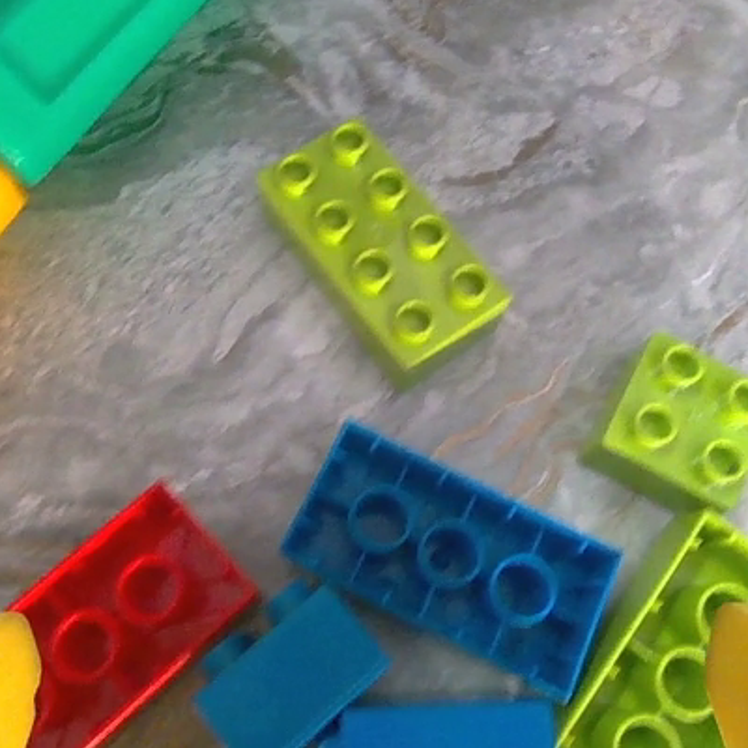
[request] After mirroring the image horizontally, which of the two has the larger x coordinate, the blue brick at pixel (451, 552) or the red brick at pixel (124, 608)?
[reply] the red brick
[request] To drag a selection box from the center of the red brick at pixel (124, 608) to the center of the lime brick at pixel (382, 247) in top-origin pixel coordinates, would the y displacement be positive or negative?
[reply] negative
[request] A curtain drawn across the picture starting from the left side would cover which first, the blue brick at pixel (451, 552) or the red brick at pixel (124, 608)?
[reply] the red brick
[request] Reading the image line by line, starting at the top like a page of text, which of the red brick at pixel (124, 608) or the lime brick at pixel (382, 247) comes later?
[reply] the red brick
